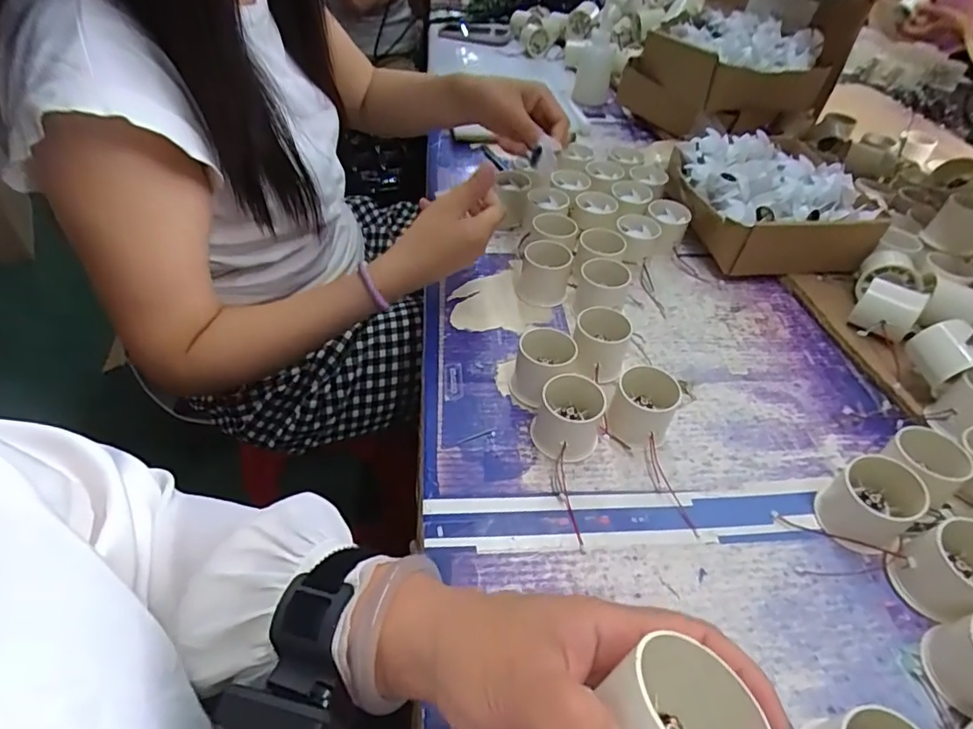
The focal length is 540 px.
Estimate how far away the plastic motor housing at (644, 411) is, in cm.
45.4
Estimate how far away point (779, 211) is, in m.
0.626
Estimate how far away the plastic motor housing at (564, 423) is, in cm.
44.2
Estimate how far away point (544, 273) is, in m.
0.561
